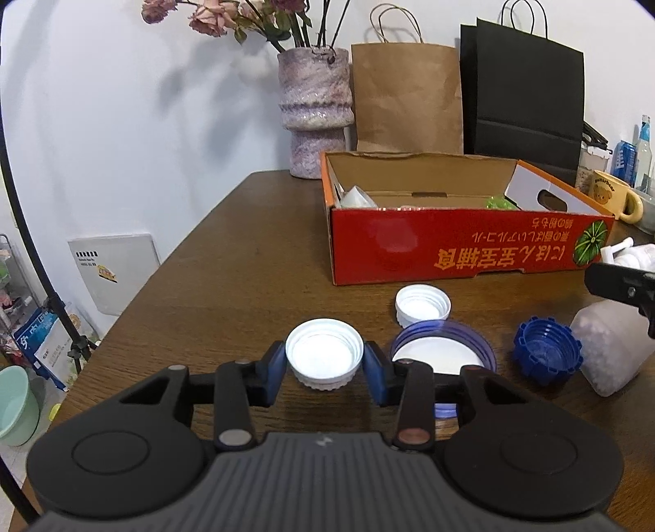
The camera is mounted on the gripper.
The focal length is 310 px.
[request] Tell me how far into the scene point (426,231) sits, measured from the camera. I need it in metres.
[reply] 0.230 metres
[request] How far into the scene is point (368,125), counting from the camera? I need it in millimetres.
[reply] 527 millimetres
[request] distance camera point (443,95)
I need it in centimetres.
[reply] 46.3 centimetres
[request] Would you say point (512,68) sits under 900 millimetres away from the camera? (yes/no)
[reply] yes
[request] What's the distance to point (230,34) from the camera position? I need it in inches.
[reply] 18.8 inches
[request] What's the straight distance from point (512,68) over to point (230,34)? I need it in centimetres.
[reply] 56.5 centimetres
